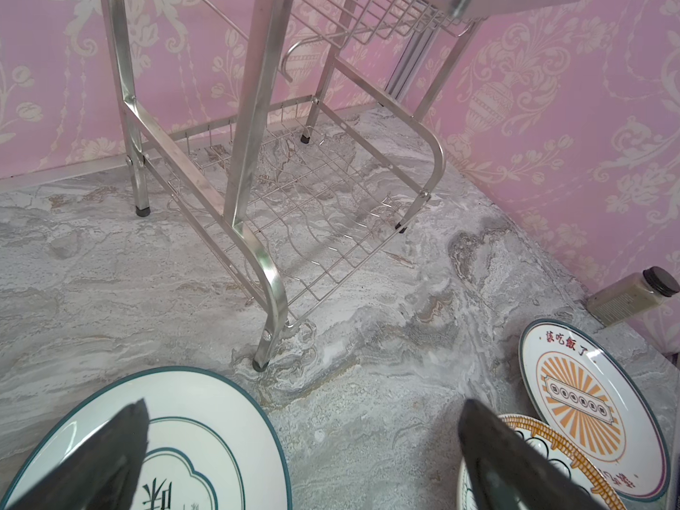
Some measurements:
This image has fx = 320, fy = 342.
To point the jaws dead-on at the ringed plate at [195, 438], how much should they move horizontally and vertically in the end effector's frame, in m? It's 0.093 m to the left and 0.189 m down in the gripper's frame.
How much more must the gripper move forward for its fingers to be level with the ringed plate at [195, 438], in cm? That'd be 11.7 cm.
